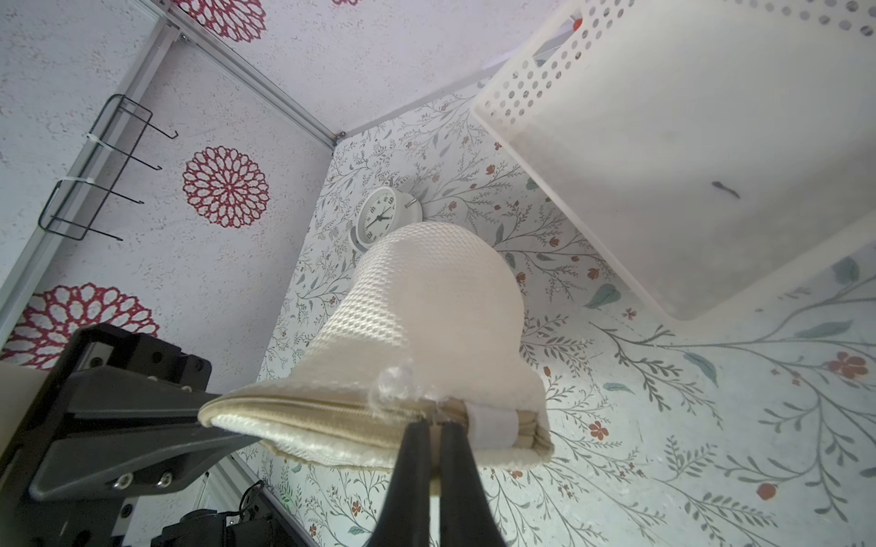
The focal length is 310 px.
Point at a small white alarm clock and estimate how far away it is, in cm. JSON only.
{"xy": [379, 220], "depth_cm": 50.7}
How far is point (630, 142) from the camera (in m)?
0.335
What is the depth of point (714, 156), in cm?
28.3
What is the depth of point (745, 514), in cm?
20.9
